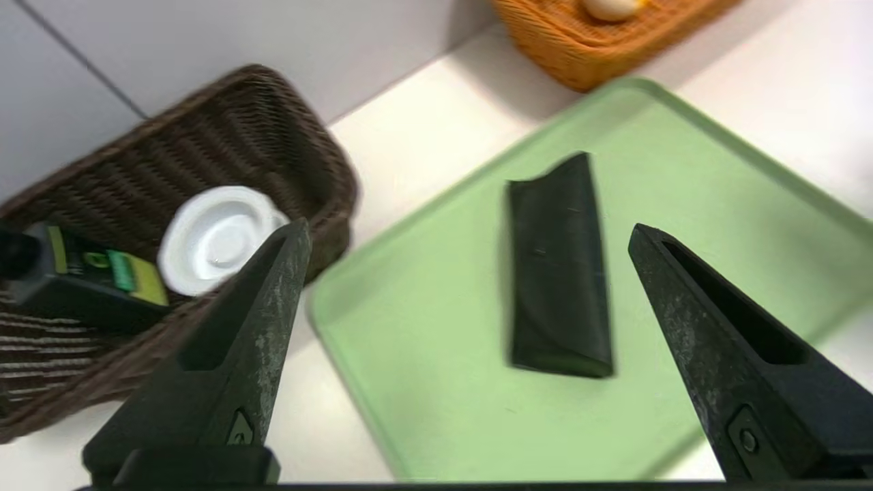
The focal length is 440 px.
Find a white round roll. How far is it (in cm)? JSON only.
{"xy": [214, 239], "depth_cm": 38.4}
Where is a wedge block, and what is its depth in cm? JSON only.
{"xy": [560, 273], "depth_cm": 31.5}
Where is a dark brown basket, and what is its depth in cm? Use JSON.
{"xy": [136, 191], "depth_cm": 38.9}
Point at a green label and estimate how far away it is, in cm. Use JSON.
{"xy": [122, 271], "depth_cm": 36.0}
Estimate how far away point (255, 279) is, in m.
0.10
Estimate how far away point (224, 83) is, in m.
0.37
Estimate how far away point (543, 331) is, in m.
0.30
